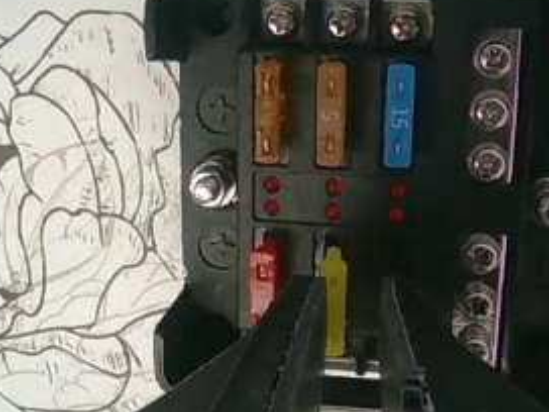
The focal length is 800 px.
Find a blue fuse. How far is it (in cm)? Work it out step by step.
Location: (400, 79)
Endpoints: (399, 63), (399, 168)
Span in pixels = 168 − 63 = 105 px
Real span ≈ 2.0 cm
Depth = focal length × real span / span in pixels = 800 × 2.0 / 105 = 15.2 cm
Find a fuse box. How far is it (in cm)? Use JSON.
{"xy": [382, 130], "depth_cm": 15.3}
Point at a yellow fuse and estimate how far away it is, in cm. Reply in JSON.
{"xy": [342, 295], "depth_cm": 16.1}
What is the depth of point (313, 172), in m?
0.157
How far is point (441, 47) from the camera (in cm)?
14.8
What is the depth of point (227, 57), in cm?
15.5
